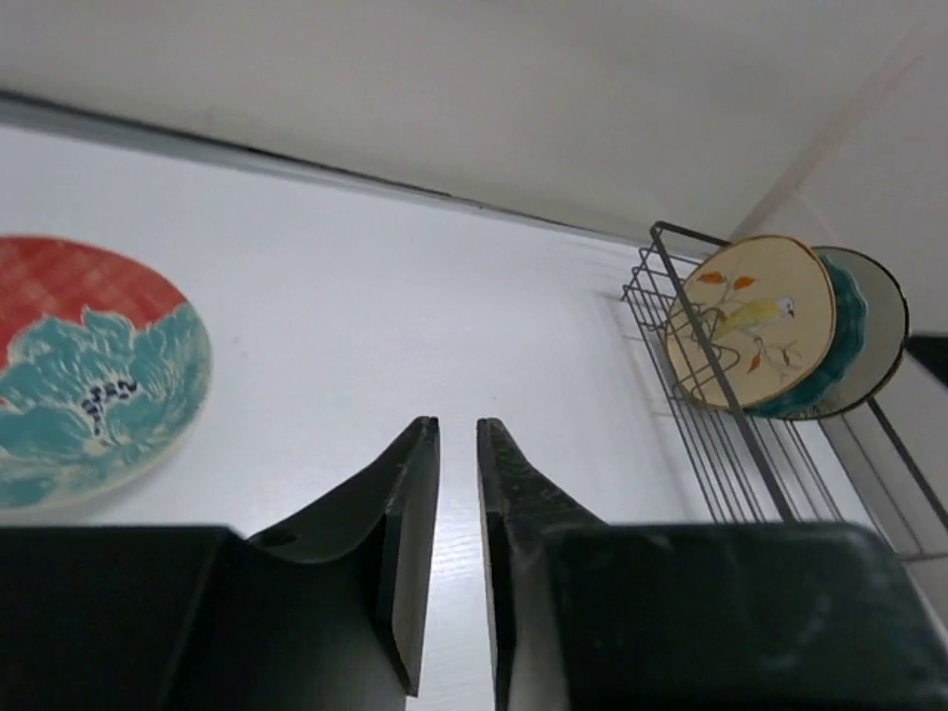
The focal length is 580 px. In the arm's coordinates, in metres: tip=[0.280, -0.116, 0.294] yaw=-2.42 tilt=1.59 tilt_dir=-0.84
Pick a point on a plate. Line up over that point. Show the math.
Plate: at (104, 344)
Spot straight below the gripper: (269, 668)
Offset right in the image ~ -0.161 m
Offset up in the image ~ 0.194 m
Image right, in the arm's axes = (cos(yaw), sin(yaw)) = (cos(-2.42), sin(-2.42)) = (-0.751, -0.661)
Image up, in the arm's axes = (-sin(yaw), cos(yaw)) = (0.661, -0.751)
Move = offset right * image right + offset up * image up = -0.161 * (-0.751, -0.661) + 0.194 * (0.661, -0.751) = (0.249, -0.039) m
Goal = tip + move = (0.280, -0.116) + (0.249, -0.039) = (0.529, -0.155) m
Distance to move = sqrt(0.249**2 + (-0.039)**2) = 0.252 m
Lined up already (within 0.02 m)? 0.252 >= 0.02, so no
